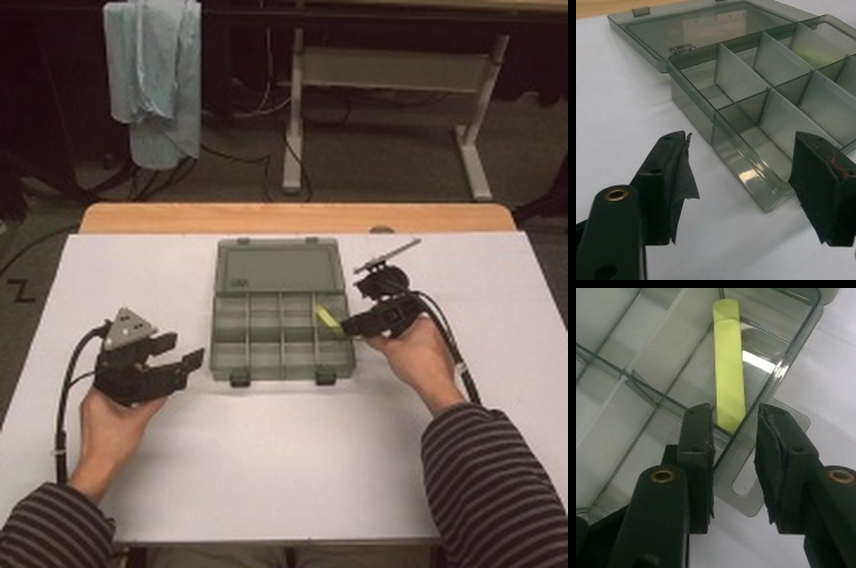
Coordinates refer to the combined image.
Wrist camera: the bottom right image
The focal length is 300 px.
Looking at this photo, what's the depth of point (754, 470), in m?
0.141 metres.
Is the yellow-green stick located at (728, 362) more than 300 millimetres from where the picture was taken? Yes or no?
No.
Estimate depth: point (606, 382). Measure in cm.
15.9 centimetres.
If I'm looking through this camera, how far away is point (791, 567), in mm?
130 millimetres.
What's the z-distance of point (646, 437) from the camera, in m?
0.149 metres.
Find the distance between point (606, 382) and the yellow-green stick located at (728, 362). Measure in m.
0.068 metres.
